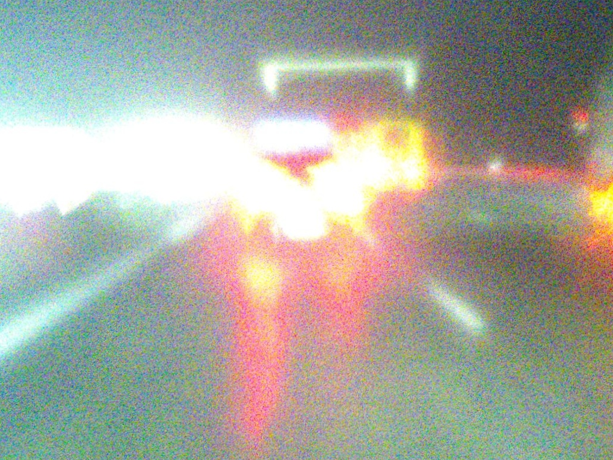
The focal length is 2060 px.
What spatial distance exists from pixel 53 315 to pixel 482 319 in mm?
4024

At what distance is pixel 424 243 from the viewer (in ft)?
101

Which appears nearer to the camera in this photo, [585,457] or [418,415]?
[585,457]

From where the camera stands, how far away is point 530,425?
11.5 metres

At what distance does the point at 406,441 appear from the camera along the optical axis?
36.4 feet

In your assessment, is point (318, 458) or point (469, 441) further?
point (469, 441)

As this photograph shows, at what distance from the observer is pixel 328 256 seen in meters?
30.7

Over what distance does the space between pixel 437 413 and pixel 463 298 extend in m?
9.99

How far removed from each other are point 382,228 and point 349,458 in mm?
20600

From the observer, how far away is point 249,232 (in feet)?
101

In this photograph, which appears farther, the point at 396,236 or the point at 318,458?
the point at 396,236

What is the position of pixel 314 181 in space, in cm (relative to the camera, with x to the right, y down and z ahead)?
(12, -72, 3082)

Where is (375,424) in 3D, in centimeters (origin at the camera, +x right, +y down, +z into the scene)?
(39, 108, 1158)

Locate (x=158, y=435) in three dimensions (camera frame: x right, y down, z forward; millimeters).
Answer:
(-786, 1084, 10987)

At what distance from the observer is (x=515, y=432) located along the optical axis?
448 inches

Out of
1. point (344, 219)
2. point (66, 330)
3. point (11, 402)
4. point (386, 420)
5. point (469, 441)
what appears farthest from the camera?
point (344, 219)

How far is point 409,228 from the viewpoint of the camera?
1216 inches

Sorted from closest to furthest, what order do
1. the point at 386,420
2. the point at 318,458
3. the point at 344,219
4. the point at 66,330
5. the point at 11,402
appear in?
the point at 318,458 → the point at 386,420 → the point at 11,402 → the point at 66,330 → the point at 344,219

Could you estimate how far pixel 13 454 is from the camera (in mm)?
10339

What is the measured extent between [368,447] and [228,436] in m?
0.81

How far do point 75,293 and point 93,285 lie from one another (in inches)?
67.5

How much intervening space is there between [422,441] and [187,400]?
6.91 feet

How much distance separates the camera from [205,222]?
101ft
